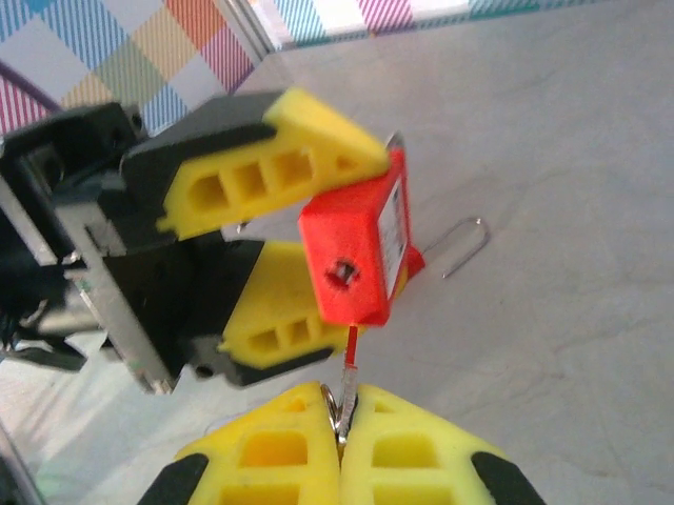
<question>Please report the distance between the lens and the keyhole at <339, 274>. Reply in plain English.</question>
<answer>The distance from the camera to the keyhole at <339, 274> is 0.115 metres.</answer>
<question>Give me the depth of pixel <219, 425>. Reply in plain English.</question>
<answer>The image puts pixel <219, 425> at a depth of 0.342 metres.</answer>
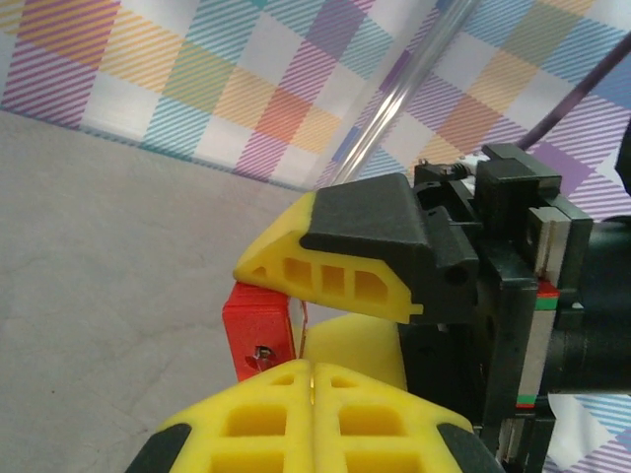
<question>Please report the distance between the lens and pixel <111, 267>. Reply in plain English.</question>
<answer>The distance from the camera to pixel <111, 267> is 0.360 metres.</answer>
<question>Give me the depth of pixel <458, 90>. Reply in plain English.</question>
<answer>The image puts pixel <458, 90> at a depth of 0.727 metres.</answer>
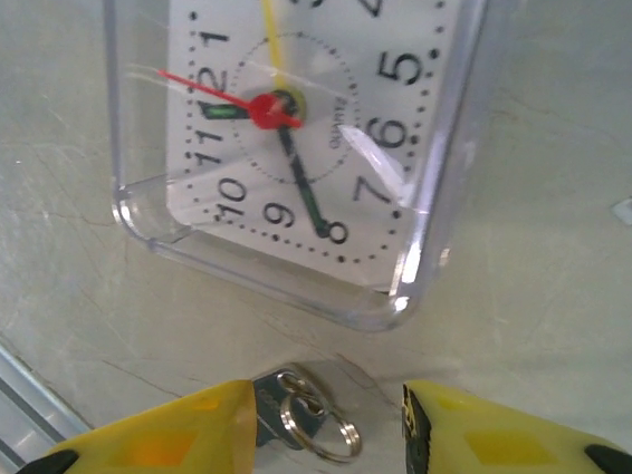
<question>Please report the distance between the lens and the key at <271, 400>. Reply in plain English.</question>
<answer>The distance from the camera to the key at <271, 400> is 0.119 metres.</answer>
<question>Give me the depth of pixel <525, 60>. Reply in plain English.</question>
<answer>The image puts pixel <525, 60> at a depth of 0.077 metres.</answer>
